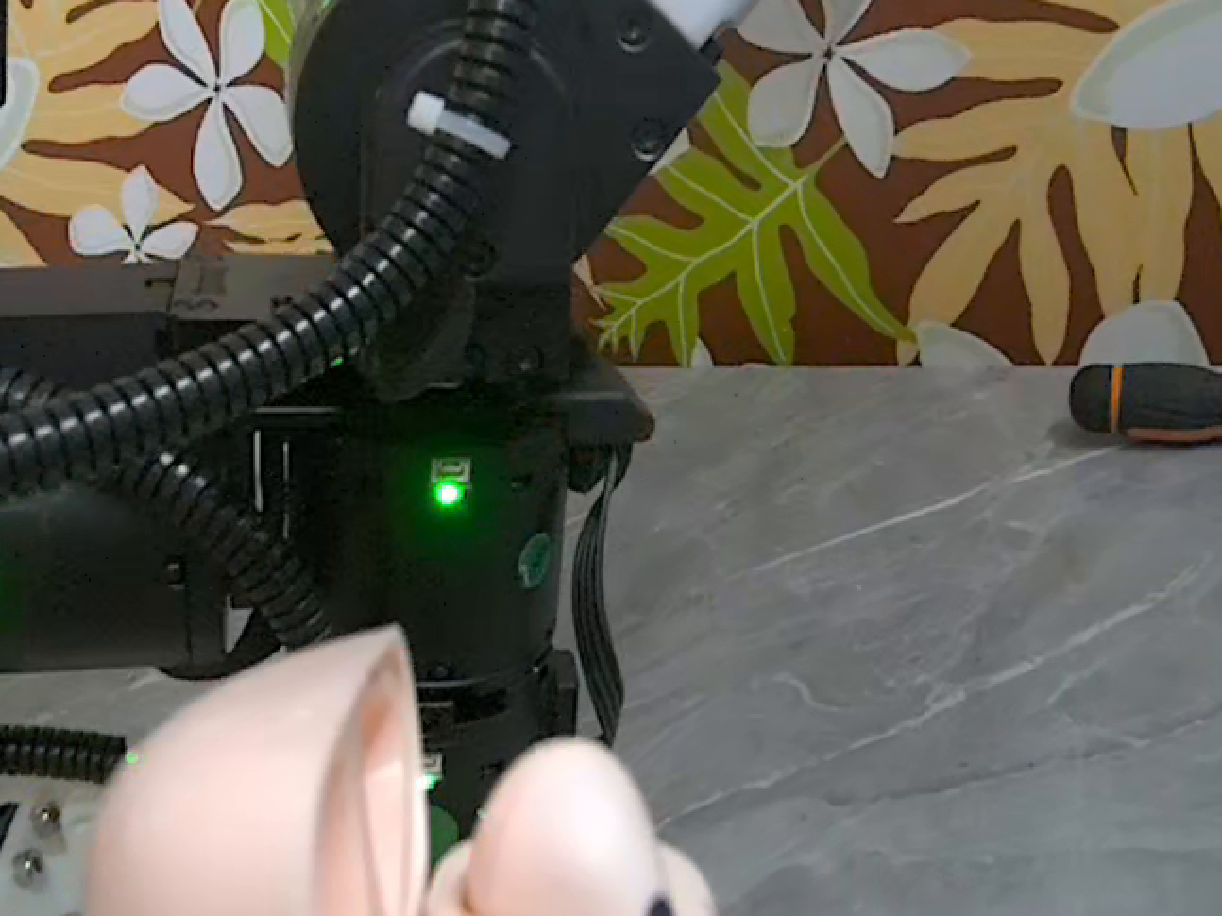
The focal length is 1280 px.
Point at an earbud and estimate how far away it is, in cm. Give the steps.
Pixel: (535, 828)
Opposite edges: (480, 821), (662, 856)
Size in the image = sqrt((662 - 480)**2 + (856 - 821)**2) = 185 px
True size ~ 1.2 cm
Distance from the camera = focal length * true size / size in the image = 1280 * 1.2 / 185 = 8.3 cm
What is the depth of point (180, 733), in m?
0.076
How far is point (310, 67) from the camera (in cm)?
21.3
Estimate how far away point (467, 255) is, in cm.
20.4
